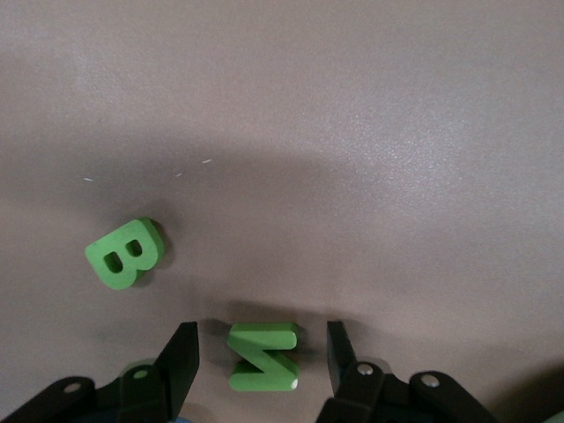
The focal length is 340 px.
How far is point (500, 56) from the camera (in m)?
0.139
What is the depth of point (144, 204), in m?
0.154
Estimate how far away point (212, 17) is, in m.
0.142
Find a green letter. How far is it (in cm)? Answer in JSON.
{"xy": [128, 251], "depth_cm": 15.0}
